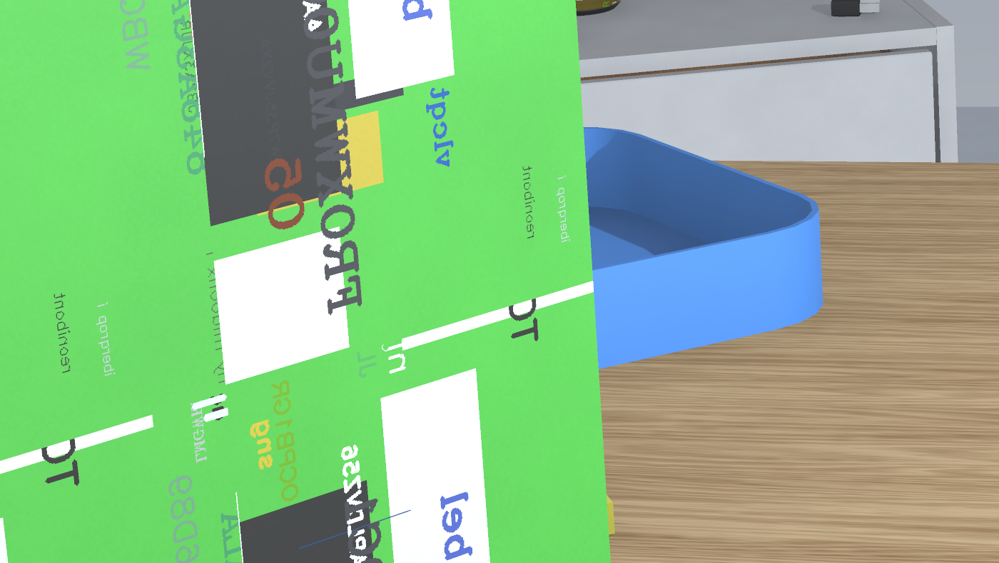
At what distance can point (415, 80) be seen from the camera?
24.86 inches

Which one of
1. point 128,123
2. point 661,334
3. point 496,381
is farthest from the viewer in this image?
point 661,334

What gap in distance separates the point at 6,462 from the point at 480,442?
108 mm

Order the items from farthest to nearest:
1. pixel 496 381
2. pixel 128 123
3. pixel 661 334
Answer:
pixel 661 334 → pixel 496 381 → pixel 128 123

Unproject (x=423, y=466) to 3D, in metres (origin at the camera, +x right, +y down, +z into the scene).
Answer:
(-0.015, 0.036, 0.649)

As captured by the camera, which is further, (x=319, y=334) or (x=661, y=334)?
(x=661, y=334)

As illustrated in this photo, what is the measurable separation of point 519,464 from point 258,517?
0.063 metres

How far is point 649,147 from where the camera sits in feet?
4.427

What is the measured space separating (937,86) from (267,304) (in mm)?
1903

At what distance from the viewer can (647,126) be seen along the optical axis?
8.031 feet

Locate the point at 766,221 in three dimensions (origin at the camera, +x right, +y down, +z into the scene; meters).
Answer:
(0.101, -0.023, 1.276)

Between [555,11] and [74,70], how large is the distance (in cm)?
11.0

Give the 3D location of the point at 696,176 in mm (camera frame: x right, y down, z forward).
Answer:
(77, -41, 1319)

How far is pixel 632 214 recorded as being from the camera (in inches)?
53.86

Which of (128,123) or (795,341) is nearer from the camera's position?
(128,123)

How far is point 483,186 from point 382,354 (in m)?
0.038

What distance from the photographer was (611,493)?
105.9 cm

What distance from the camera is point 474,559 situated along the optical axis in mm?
662

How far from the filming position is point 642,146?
4.444 ft

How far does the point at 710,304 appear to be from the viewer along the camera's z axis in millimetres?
1199

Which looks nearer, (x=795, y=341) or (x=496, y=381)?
(x=496, y=381)

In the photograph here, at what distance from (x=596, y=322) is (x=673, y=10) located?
143.1 centimetres

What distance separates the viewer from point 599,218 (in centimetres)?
136.6
